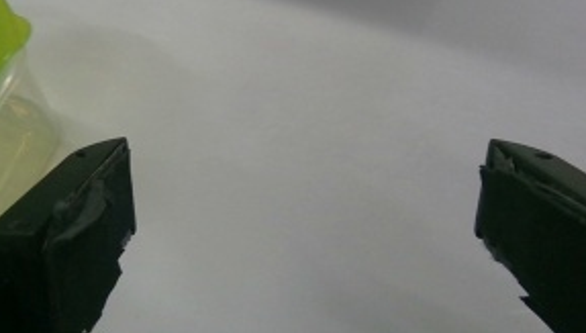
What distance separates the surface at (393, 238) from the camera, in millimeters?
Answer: 164
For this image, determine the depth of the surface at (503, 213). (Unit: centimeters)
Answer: 9.0
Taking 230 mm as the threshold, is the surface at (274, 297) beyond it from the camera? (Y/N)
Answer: N.
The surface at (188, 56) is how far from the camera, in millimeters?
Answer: 210
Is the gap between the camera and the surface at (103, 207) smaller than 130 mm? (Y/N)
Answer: Y.
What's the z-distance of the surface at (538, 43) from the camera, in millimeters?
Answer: 196
